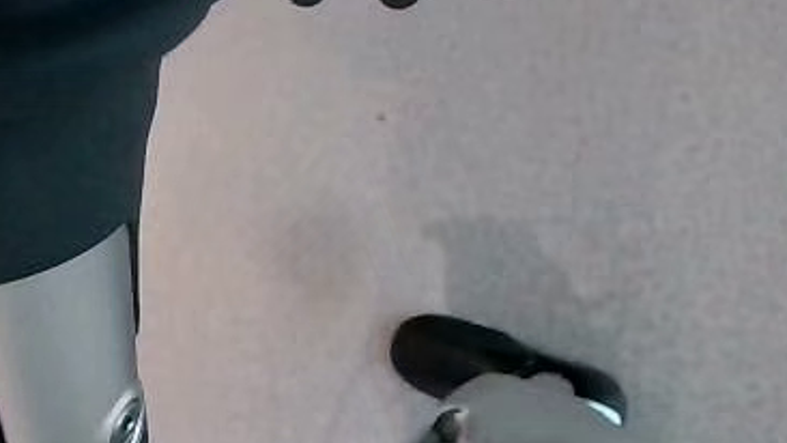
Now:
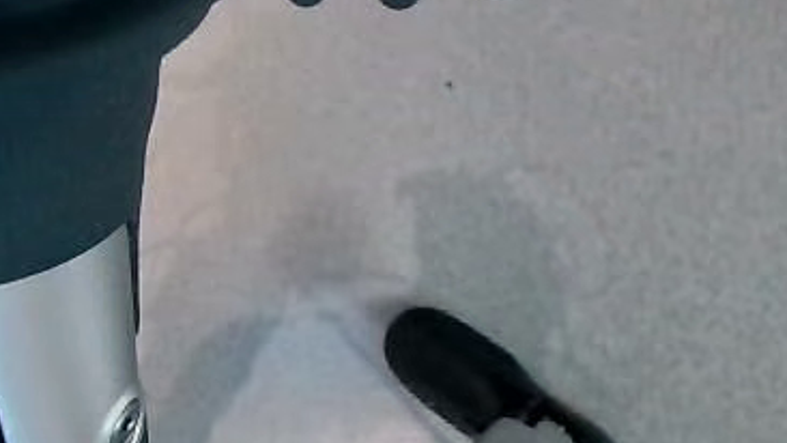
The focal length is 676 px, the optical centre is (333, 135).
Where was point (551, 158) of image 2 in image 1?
[482, 151]
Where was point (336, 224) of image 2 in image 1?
[319, 266]
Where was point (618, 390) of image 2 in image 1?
[600, 330]
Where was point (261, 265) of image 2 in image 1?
[264, 325]
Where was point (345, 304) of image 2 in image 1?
[348, 334]
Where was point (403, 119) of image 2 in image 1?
[348, 157]
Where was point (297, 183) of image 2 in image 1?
[275, 242]
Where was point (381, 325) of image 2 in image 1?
[385, 342]
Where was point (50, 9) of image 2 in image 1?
on the gripper
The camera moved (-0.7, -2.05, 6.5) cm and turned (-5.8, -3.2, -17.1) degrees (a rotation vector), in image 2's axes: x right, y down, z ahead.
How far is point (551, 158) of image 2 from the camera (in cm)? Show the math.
Same point in image 1: (482, 151)
Lens distortion: small
Corrected for the turn = (482, 151) rotated by (5.8, 3.2, 17.1) degrees = (520, 133)
Disparity in x = 520 - 551 = -31 px
Pixels from centre = 520 - 333 = 187 px
Depth = (focal length · move right - pixels from centre · move ahead) / disparity = (676 · (-0.7) - 187 · 6.5) / (-31) = (-473.2 - 1215.5) / (-31) = -1688.7 / (-31) = 54.5 cm
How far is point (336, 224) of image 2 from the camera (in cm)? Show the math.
Same point in image 1: (319, 266)
Lens distortion: small
Corrected for the turn = (319, 266) rotated by (5.8, 3.2, 17.1) degrees = (329, 193)
Disparity in y = 193 - 224 = -31 px
Pixels from centre = 193 - 135 = 58 px
Depth = (focal length · move down - pixels from centre · move ahead) / disparity = (676 · (-2.05) - 58 · 6.5) / (-31) = (-1385.8 - 377) / (-31) = -1762.8 / (-31) = 56.9 cm
